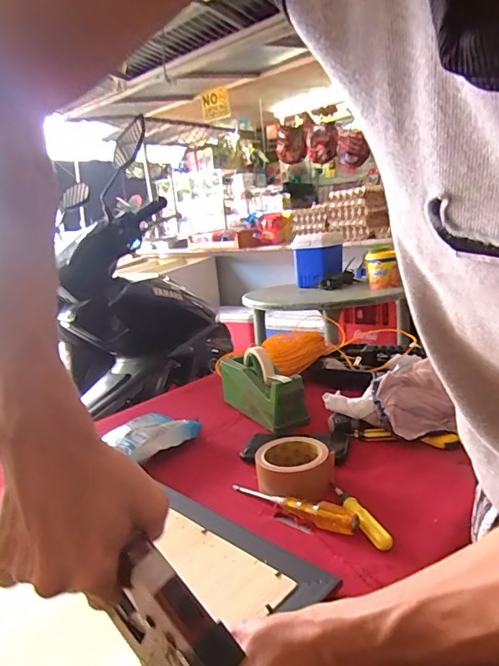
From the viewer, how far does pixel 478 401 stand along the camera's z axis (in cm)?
29.1

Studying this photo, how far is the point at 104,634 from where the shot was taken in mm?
353

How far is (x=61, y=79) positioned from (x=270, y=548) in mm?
429

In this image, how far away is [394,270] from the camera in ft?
7.414

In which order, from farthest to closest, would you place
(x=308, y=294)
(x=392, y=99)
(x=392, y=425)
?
(x=308, y=294) > (x=392, y=425) > (x=392, y=99)

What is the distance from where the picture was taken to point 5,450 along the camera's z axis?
0.778 ft

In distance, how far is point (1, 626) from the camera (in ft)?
1.226

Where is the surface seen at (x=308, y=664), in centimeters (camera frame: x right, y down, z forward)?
(3.7, 21.0, 25.3)

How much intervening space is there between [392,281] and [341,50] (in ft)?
7.207

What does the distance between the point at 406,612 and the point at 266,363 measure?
23.47 inches

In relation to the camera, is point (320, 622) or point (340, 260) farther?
point (340, 260)

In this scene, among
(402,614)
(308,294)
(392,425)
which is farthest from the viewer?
(308,294)

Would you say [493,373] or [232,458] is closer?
[493,373]

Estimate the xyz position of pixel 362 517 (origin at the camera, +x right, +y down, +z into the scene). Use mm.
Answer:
(129, 211, 472)

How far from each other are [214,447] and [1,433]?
518 mm

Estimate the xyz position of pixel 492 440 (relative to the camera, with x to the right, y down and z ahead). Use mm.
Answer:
(162, 73, 282)

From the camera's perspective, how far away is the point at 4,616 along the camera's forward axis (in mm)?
386

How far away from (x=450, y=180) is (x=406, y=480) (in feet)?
1.643

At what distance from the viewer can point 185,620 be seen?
22.8cm

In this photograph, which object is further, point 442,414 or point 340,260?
point 340,260

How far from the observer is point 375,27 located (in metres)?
0.181

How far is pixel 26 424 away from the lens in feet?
0.794
